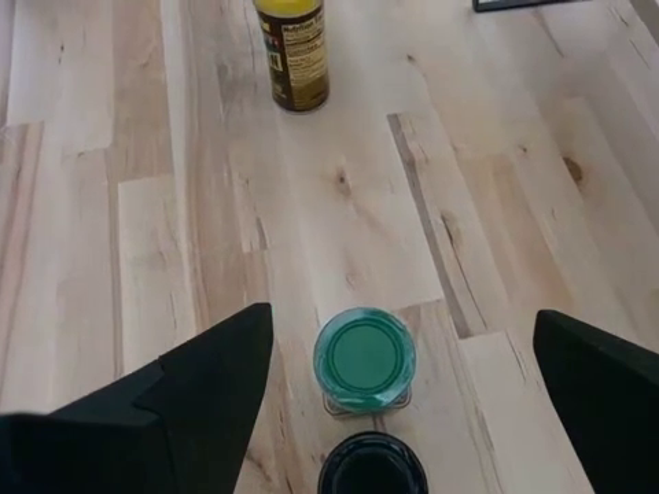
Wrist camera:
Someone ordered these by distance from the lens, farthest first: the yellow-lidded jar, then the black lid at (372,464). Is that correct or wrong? correct
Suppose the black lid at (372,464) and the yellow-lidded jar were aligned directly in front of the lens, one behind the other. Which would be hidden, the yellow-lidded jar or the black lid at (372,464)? the yellow-lidded jar
